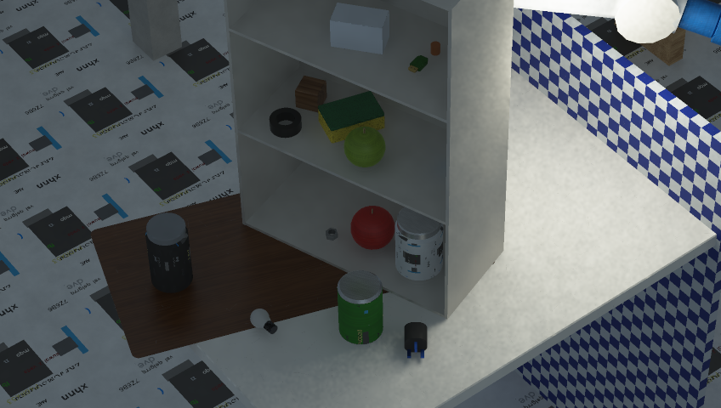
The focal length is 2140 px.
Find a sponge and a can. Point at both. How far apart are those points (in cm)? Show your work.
Sponge: pixel (350, 116), depth: about 355.4 cm
Can: pixel (360, 307), depth: about 348.2 cm
Offset in the image plane: about 31.4 cm
Depth offset = 355.4 - 348.2 = 7.2 cm
Distance = sqrt(offset in the image plane^2 + depth offset^2) = sqrt(31.4^2 + 7.2^2) = 32.2 cm
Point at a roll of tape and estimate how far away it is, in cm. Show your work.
Pixel: (285, 116)
Edges: (269, 122), (301, 122)
Size in pixels = 301 - 269 = 32 px
Actual size: about 5.2 cm
Distance = focal length * actual size / size in pixels = 2140 * 5.2 / 32 = 347.8 cm
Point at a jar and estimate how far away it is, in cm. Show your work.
Pixel: (168, 252)
Edges: (164, 213), (174, 292)
Size in pixels = sqrt((174 - 164)^2 + (292 - 213)^2) = 80 px
Actual size: about 14.1 cm
Distance = focal length * actual size / size in pixels = 2140 * 14.1 / 80 = 377.2 cm
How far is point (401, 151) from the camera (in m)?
3.542
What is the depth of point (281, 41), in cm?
340.2
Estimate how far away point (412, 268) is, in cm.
361.5
